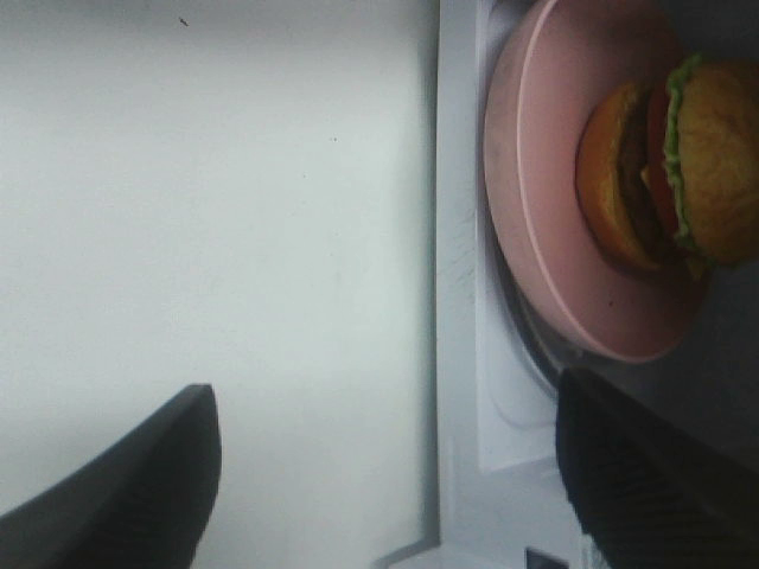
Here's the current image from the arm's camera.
**Question:** Would packing the burger away shrink the tally of items right of the gripper in the camera's view?
**Answer:** Yes

**Question:** Which way, right or left, should you tell someone standing behind the camera and facing the same way to turn so the burger is straight ahead?
**Answer:** Right

**Question:** Would the test x > width / 2 evaluate to true for the pink plate seen at [573, 50]?
**Answer:** Yes

